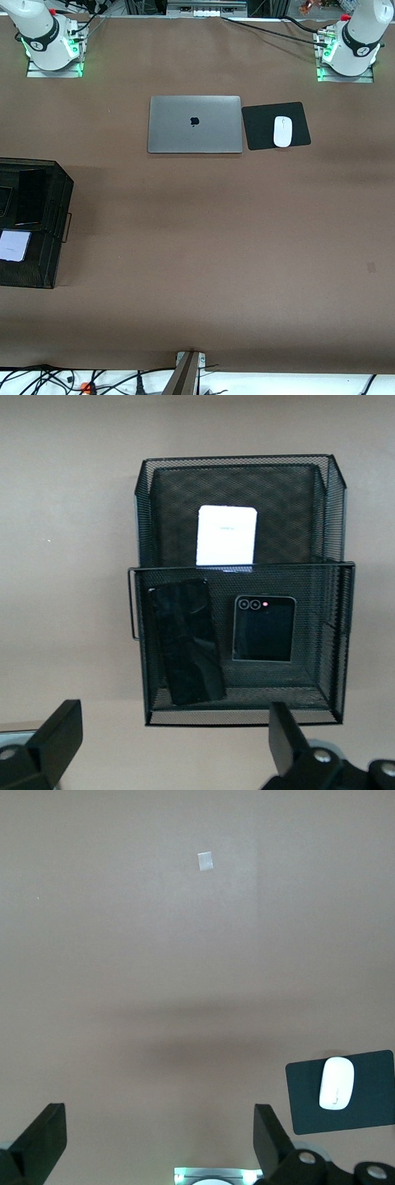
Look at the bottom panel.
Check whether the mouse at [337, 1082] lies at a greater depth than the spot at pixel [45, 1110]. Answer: Yes.
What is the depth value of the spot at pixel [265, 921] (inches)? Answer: 23.5
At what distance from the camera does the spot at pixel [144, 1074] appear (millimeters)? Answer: 662
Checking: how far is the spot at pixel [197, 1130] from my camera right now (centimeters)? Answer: 68.2
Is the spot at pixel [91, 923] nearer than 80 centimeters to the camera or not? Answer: Yes.
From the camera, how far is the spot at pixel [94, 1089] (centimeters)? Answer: 67.2
